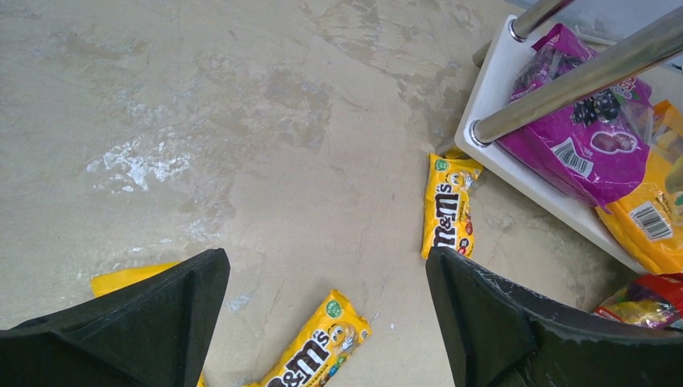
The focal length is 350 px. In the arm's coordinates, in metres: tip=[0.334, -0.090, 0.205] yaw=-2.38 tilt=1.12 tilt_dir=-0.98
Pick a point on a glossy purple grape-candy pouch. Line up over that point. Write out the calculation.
Glossy purple grape-candy pouch: at (581, 147)
Spot straight below the gripper: (266, 272)
Error right in the picture ≈ 0.287 m
Error up in the picture ≈ 0.124 m
Picture right, in the arm's axes = (cos(yaw), sin(yaw)) = (cos(-2.38), sin(-2.38)) = (-0.724, -0.690)
Picture up, in the arm's axes = (-sin(yaw), cos(yaw)) = (0.690, -0.724)
Move = error right · picture right + error up · picture up = 0.287 · (-0.724, -0.690) + 0.124 · (0.690, -0.724) = (-0.122, -0.288) m
Target = tip + move = (0.334, -0.090) + (-0.122, -0.288) = (0.212, -0.378) m
Distance to move = √((-0.122)² + (-0.288)²) = 0.313 m
Lined up before moving (within 0.02 m)? 0.313 ≥ 0.02, so no
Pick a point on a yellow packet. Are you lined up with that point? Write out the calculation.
Yellow packet: at (453, 173)
Spot straight below the gripper: (266, 272)
Error right in the picture ≈ 0.192 m
Error up in the picture ≈ 0.110 m
Picture right, in the arm's axes = (cos(yaw), sin(yaw)) = (cos(-2.38), sin(-2.38)) = (-0.724, -0.690)
Picture up, in the arm's axes = (-sin(yaw), cos(yaw)) = (0.690, -0.724)
Move = error right · picture right + error up · picture up = 0.192 · (-0.724, -0.690) + 0.110 · (0.690, -0.724) = (-0.063, -0.212) m
Target = tip + move = (0.334, -0.090) + (-0.063, -0.212) = (0.271, -0.302) m
Distance to move = √((-0.063)² + (-0.212)²) = 0.221 m
Lined up (within 0.02 m)? 0.221 ≥ 0.02, so no
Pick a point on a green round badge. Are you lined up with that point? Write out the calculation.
Green round badge: at (333, 308)
Spot straight below the gripper: (266, 272)
Error right in the picture ≈ 0.058 m
Error up in the picture ≈ -0.030 m
Picture right, in the arm's axes = (cos(yaw), sin(yaw)) = (cos(-2.38), sin(-2.38)) = (-0.724, -0.690)
Picture up, in the arm's axes = (-sin(yaw), cos(yaw)) = (0.690, -0.724)
Move = error right · picture right + error up · picture up = 0.058 · (-0.724, -0.690) + (-0.030) · (0.690, -0.724) = (-0.063, -0.018) m
Target = tip + move = (0.334, -0.090) + (-0.063, -0.018) = (0.271, -0.108) m
Distance to move = √((-0.063)² + (-0.018)²) = 0.066 m
Lined up (within 0.02 m)? 0.066 ≥ 0.02, so no
